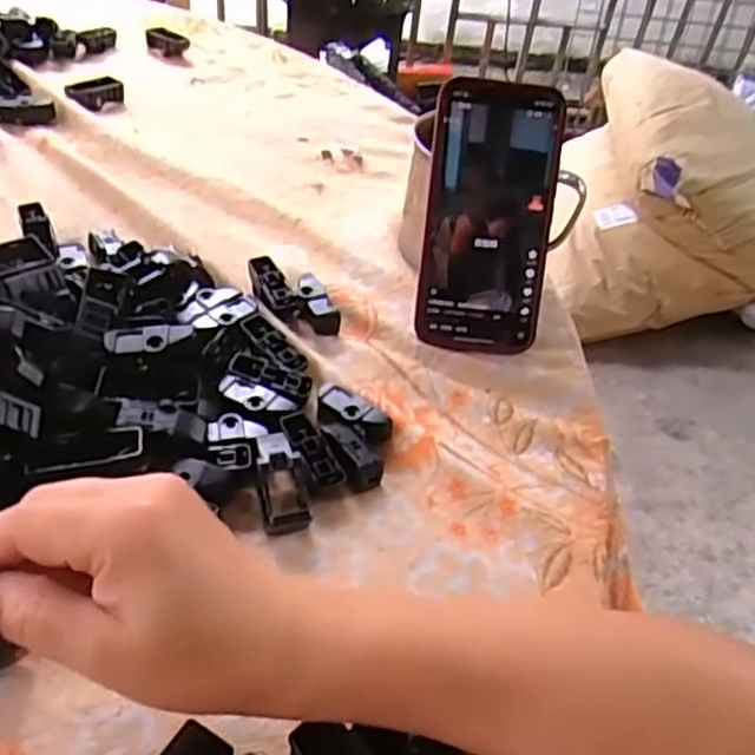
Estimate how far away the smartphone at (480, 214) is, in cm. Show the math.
Edge pixels: (505, 82), (471, 352)
Physical span parallel to the image plane: about 16.6 cm
Span in pixels = sqrt((505 - 471)^2 + (352 - 82)^2) = 272 px
Focal length: about 740 px
Depth = focal length * physical span / span in pixels = 740 * 16.6 / 272 = 45.2 cm
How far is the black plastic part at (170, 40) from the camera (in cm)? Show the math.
Edge pixels: (145, 30), (188, 48)
Physical span parallel to the image plane: about 4.6 cm
Span in pixels = sqrt((188 - 145)^2 + (48 - 30)^2) = 47 px
Depth = focal length * physical span / span in pixels = 740 * 4.6 / 47 = 72.4 cm
